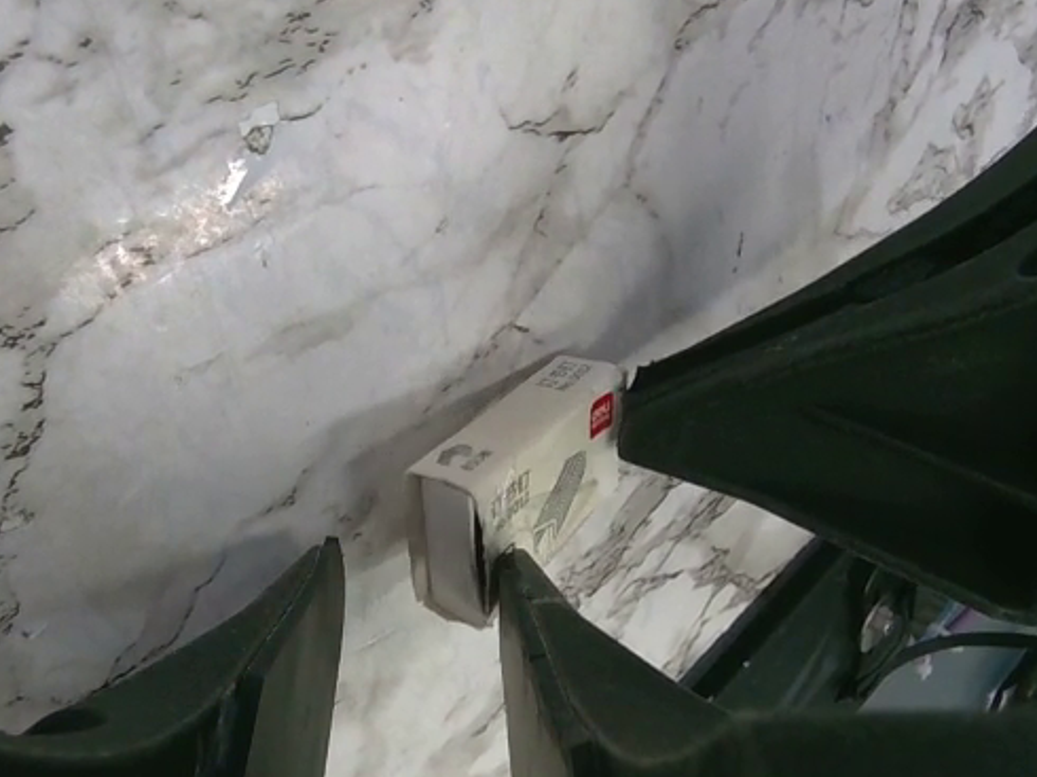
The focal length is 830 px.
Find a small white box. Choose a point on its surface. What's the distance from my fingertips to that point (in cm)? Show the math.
Where the fingertips would meet: pixel (418, 565), depth ≈ 14.9 cm
Small white box: pixel (517, 481), depth ≈ 15.2 cm
Ahead = object depth - fingertip depth = 15.2 - 14.9 = 0.3 cm
Right of the fingertips ≈ 1.8 cm
Down from the fingertips ≈ -1.5 cm
Distance = √(ahead² + right² + down²) = √(0.3² + 1.8² + (-1.5)²) = 2.4 cm
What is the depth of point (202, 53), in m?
0.112
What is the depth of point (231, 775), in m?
0.076
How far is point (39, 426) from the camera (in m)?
0.116
